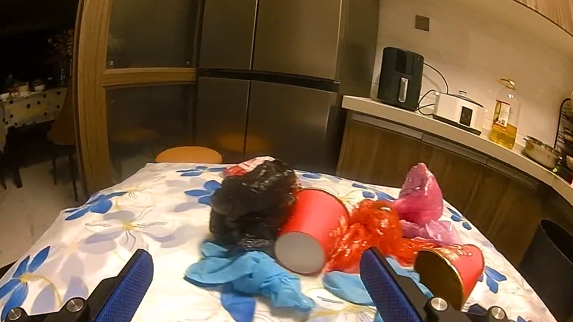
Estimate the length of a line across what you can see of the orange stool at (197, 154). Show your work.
Real size ≈ 28.9 cm
Edge pixels: (158, 154), (221, 155)
Size in pixels = sqrt((221 - 158)^2 + (155 - 154)^2) = 63 px
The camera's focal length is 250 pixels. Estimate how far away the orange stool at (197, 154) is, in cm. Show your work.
Distance = focal length * real size / size in pixels = 250 * 28.9 / 63 = 114.7 cm
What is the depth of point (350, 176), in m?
0.993
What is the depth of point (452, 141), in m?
0.695
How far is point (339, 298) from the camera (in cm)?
20.9
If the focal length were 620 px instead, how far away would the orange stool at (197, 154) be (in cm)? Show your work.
Distance = focal length * real size / size in pixels = 620 * 28.9 / 63 = 284.4 cm
